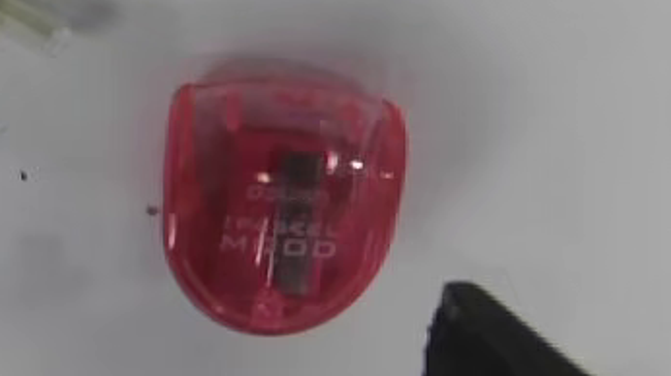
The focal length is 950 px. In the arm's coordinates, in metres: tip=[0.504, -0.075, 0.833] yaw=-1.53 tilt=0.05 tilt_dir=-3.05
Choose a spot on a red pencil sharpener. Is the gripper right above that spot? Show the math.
Red pencil sharpener: pixel (286, 192)
Where the gripper would land: (187, 206)
Gap right in the picture ≈ 0.015 m
Gap up in the picture ≈ 0.001 m
Picture right, in the arm's axes = (cos(yaw), sin(yaw)) = (cos(-1.53), sin(-1.53)) = (0.041, -0.999)
Picture up, in the arm's axes = (-sin(yaw), cos(yaw)) = (0.999, 0.041)
Move = gap right · picture right + gap up · picture up = 0.015 · (0.041, -0.999) + 0.001 · (0.999, 0.041) = (0.002, -0.015) m
New position = tip + move = (0.504, -0.075) + (0.002, -0.015) = (0.506, -0.090) m
Distance to move = √(0.002² + (-0.015)²) = 0.015 m
Lined up (within 0.02 m)? 0.015 < 0.02, so yes
